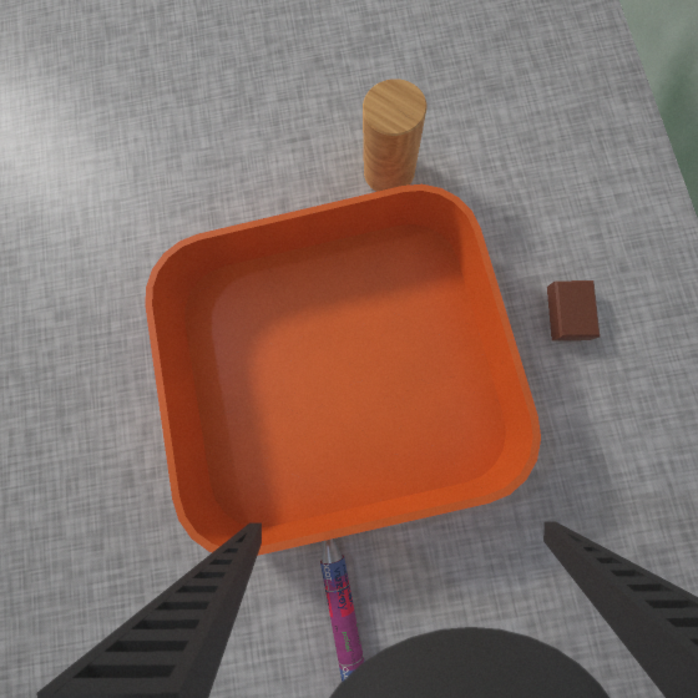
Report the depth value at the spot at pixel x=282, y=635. About 9.0 in
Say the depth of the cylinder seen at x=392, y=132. About 8.4 in
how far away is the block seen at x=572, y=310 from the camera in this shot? About 9.3 in
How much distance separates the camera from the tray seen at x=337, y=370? About 9.8 in
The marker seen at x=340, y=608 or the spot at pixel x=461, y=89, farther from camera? The spot at pixel x=461, y=89
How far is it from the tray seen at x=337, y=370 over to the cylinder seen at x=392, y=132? About 5.4 in
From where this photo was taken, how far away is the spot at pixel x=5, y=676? About 9.1 in
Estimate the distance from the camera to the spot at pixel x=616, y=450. About 9.3 in
